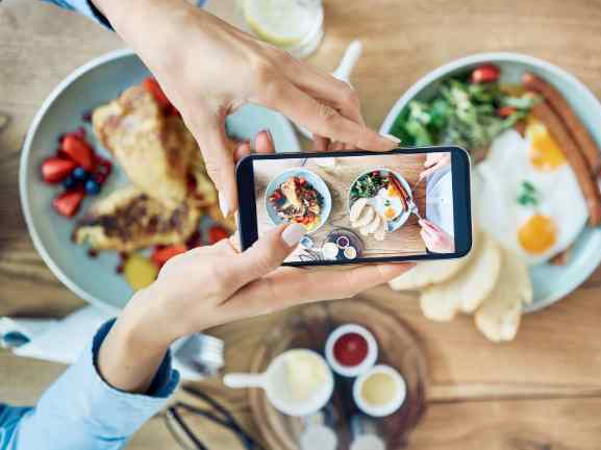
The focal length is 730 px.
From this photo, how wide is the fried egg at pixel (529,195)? 11.0 centimetres.
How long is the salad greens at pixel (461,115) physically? 14.9 centimetres.
